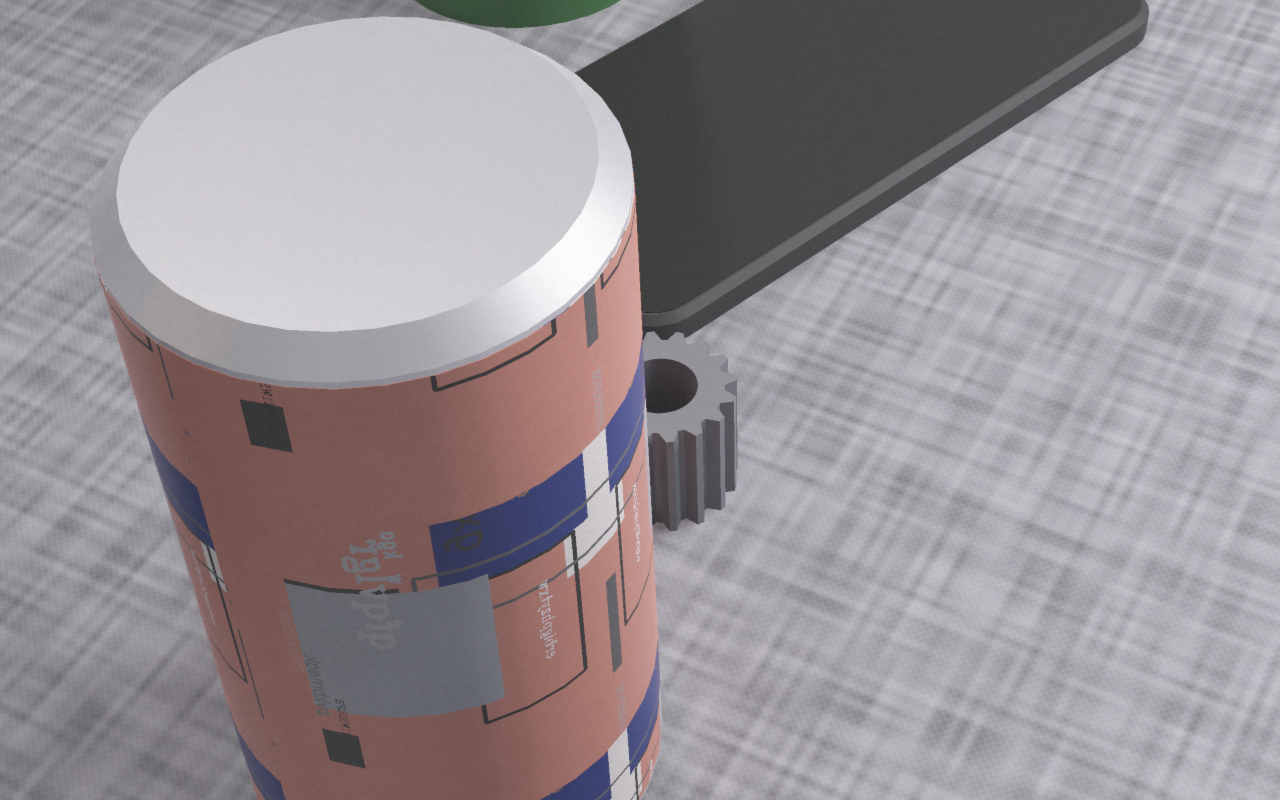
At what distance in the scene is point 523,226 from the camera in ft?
0.822

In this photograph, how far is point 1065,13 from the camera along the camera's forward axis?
46.1 centimetres

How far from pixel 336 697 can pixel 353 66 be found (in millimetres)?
83

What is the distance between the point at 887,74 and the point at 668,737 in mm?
166

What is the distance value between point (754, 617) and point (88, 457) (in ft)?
0.416

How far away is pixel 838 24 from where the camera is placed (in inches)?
18.17

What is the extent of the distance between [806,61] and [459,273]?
222 millimetres

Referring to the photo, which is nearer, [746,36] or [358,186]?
[358,186]

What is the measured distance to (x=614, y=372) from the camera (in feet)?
0.873

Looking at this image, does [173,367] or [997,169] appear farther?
[997,169]

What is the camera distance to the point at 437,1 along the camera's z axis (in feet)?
1.574

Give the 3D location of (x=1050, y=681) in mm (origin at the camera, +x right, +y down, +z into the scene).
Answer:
(67, 46, 352)

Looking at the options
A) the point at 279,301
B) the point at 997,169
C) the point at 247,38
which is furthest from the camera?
the point at 247,38

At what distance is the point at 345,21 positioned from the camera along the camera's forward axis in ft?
0.916

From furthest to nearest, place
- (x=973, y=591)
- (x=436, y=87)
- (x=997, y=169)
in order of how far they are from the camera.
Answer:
(x=997, y=169) → (x=973, y=591) → (x=436, y=87)

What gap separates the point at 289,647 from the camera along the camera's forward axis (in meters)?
0.280

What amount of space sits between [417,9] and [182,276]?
249mm

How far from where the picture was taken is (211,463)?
0.846 feet

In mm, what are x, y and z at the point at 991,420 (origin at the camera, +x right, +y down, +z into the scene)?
(64, 4, 392)

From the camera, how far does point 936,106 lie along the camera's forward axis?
0.441m

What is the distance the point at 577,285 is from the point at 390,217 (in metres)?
0.024

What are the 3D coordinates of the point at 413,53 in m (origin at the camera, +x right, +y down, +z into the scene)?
(-0.029, -0.044, 0.274)
